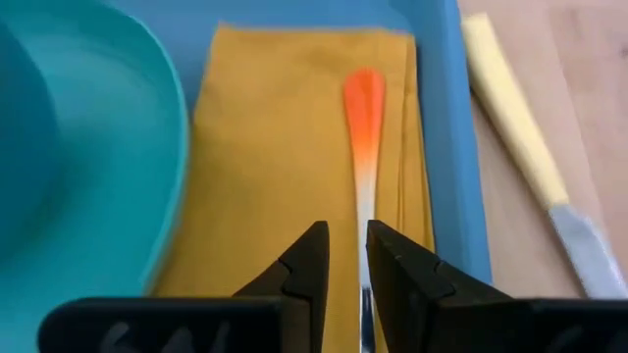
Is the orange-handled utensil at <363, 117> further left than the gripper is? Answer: No
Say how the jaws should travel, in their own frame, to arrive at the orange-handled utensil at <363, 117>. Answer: Right: 0.5 in, up: 1.2 in, forward: 2.4 in
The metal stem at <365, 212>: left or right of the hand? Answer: Right
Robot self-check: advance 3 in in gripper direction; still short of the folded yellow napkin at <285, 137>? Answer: No
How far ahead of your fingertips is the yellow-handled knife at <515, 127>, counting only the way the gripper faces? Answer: 2.1 in
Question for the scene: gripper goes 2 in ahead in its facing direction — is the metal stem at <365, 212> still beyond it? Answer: No
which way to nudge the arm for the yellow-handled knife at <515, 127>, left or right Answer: Right
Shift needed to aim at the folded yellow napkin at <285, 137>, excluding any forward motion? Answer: Left: 1.0 in, up: 0.8 in
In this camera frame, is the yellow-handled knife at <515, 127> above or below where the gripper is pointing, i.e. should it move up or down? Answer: Up
